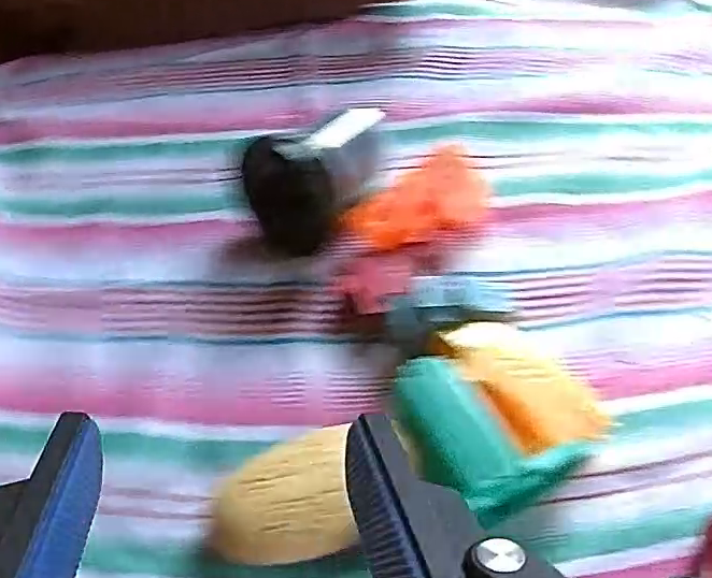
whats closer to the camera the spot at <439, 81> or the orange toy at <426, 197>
the orange toy at <426, 197>
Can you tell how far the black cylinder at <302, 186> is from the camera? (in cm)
roughly 27.8 cm
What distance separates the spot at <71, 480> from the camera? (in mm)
roughly 93 mm
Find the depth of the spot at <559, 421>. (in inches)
roughly 8.8 in
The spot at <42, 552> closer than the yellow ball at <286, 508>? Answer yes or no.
yes
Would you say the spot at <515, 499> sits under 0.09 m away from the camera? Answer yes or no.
no
